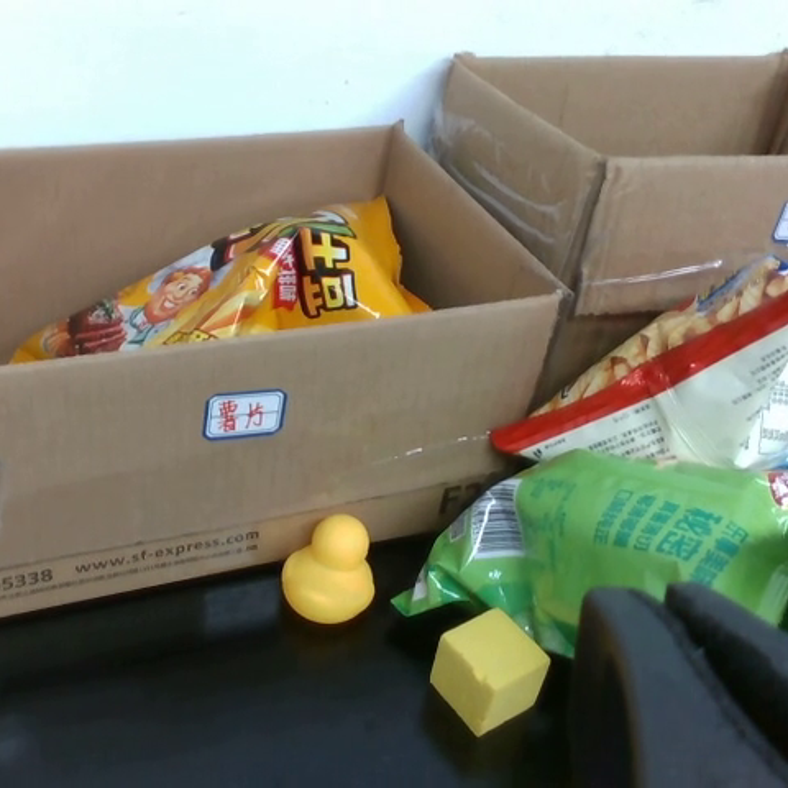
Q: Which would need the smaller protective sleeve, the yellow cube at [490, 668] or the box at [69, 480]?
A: the yellow cube
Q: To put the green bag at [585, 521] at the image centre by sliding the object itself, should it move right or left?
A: left
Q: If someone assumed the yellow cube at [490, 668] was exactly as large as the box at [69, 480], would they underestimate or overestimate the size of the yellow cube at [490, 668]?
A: overestimate
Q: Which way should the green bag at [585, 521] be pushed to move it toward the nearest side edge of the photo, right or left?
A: right
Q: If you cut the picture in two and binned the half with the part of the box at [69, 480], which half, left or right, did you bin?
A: left
